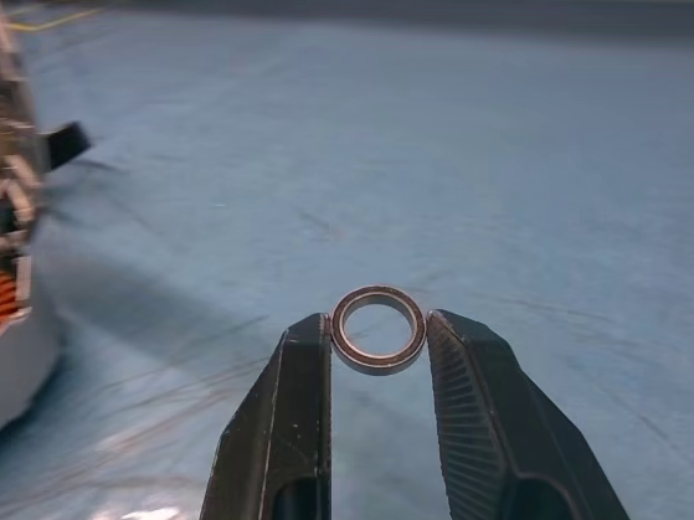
Would you say point column 11, row 463 is behind point column 159, row 170, depth-wise, from the camera's view? (yes/no) Answer: No
Would you say point column 596, row 363 is behind point column 181, row 116, depth-wise, from the camera's view? (yes/no) Answer: No
Would you say point column 430, row 200 is behind point column 224, row 392, depth-wise, from the camera's view? (yes/no) Answer: Yes
Please tell me the depth of point column 631, row 303 as seen from the camera. Use centimeters. Reply in plain English. Answer: Point column 631, row 303 sits 17.5 cm from the camera.
what's the real distance point column 430, row 200 to point column 224, row 392
Use centimeters. Reply in plain English. Answer: Taking depth into account, point column 430, row 200 and point column 224, row 392 are 13.2 cm apart.
What's the distance between point column 596, row 363 and point column 631, row 303 in centimeters? Reply in plain English. Answer: The real-world distance between point column 596, row 363 and point column 631, row 303 is approximately 3.3 cm.
